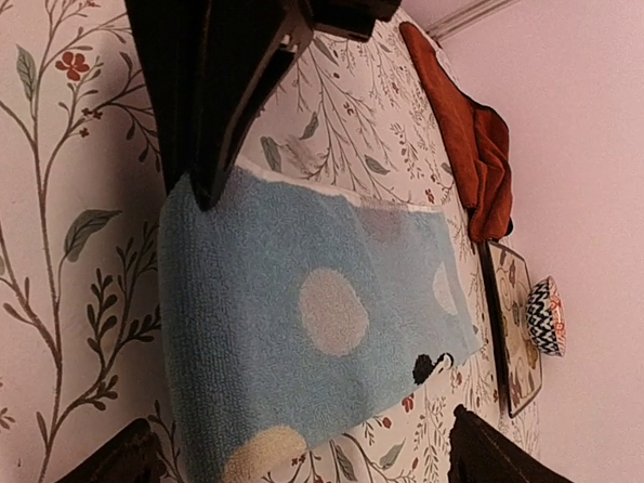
how far r the fingers from the light blue towel at pixel (309,297)
Report lengths in cm. Just the number.

7.6

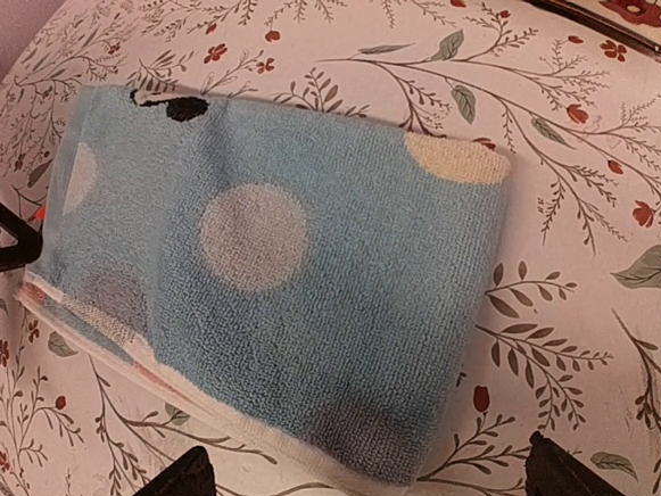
how far r the fingers from the towel at pixel (274,264)
Report lengths in cm. Just the number.

8.5

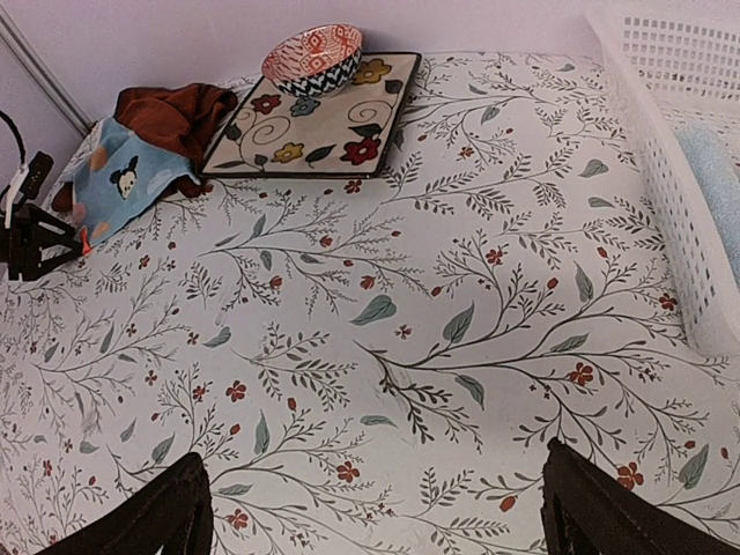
how far r the fingers from the white plastic basket at pixel (672,63)
Report lengths in cm. Just the number.

44.9

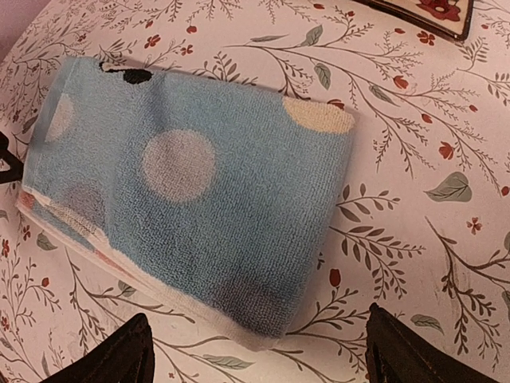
how far r the fingers from the floral table covering at pixel (418,241)
Report lengths in cm. Just the number.

9.9

